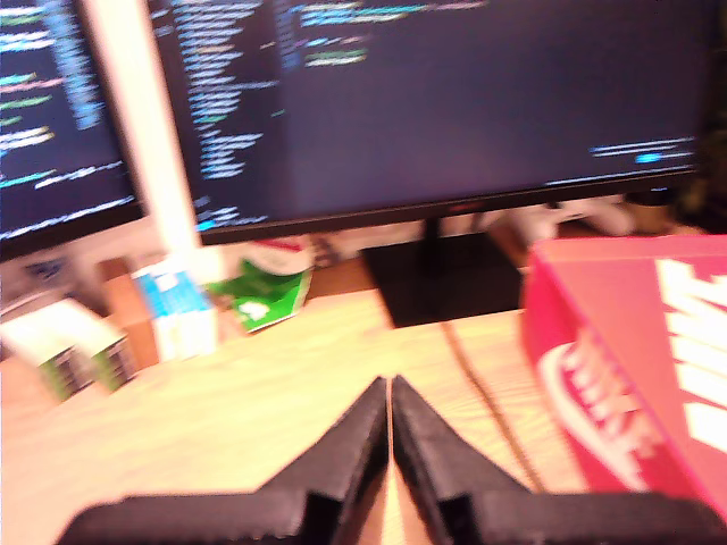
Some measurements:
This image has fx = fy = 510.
Question: What's the z-distance of point column 478, row 198 from the camera?
Answer: Looks like 54.2 centimeters.

Question: is the camera less than 90 centimeters away from point column 571, row 344
Return a boolean.
Answer: true

Question: At what distance from the camera does point column 134, row 274 appear?
Answer: 57.7 centimeters or so.

Question: At what distance from the camera does point column 579, row 101 appear?
Answer: That's 52.0 centimeters.

Question: what depth is point column 453, row 17 at
Answer: It's about 46.4 centimeters away.

Question: need distance point column 478, row 198 to point column 579, row 101
Answer: Looks like 13.6 centimeters.

Question: depth of point column 611, row 309
Answer: 38.6 centimeters or so.

